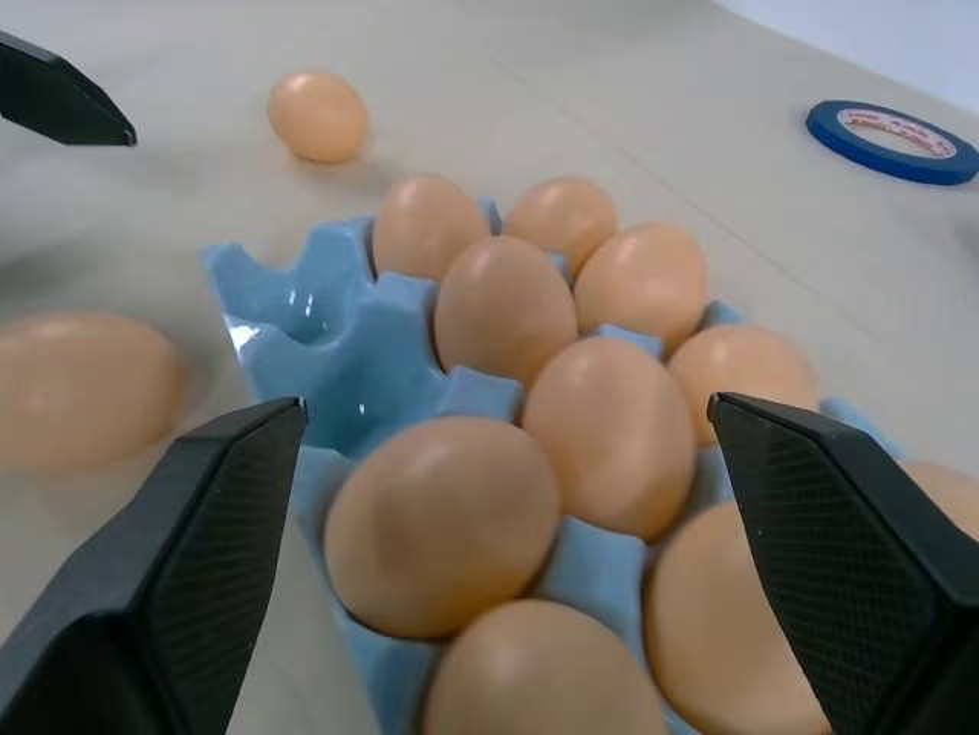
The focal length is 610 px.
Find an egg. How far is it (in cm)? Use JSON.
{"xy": [606, 414], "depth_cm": 13.4}
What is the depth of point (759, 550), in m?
0.087
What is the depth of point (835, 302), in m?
0.277
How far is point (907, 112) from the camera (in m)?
0.499
